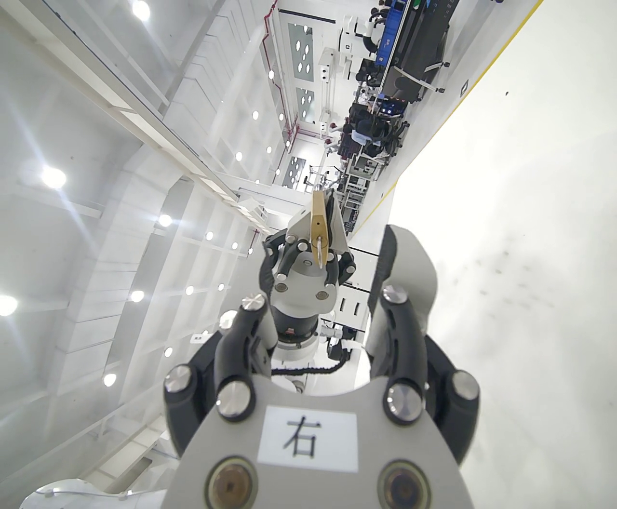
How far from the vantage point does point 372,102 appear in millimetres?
5531

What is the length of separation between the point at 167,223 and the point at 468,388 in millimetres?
5605

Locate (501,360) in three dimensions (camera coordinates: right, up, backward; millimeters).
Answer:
(162, -101, -191)

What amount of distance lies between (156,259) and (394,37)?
19.219 feet

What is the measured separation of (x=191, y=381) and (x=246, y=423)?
0.089 ft

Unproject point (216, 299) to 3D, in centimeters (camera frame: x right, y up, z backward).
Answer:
(-275.2, -163.8, -658.9)

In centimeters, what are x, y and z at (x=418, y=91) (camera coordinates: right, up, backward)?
(186.4, 265.1, -398.8)

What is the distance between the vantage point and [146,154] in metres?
3.868

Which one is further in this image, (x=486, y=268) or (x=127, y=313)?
(x=127, y=313)

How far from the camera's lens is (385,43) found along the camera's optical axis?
12.152ft

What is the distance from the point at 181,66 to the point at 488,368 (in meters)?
6.113

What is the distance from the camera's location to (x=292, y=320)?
8.95 inches

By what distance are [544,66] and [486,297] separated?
292 mm

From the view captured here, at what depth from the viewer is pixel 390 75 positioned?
3.970 m

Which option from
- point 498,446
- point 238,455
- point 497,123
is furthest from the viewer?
point 497,123

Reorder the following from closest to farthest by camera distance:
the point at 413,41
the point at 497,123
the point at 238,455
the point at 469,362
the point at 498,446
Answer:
1. the point at 238,455
2. the point at 498,446
3. the point at 469,362
4. the point at 497,123
5. the point at 413,41

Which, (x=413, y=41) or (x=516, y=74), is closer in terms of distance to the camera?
(x=516, y=74)

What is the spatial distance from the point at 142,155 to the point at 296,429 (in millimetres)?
5042

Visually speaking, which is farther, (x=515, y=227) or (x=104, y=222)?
(x=104, y=222)

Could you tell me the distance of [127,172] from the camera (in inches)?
148.75

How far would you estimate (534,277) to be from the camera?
7.48 inches

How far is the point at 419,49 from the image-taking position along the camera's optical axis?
3.466 metres

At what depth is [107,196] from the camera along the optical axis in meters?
3.717
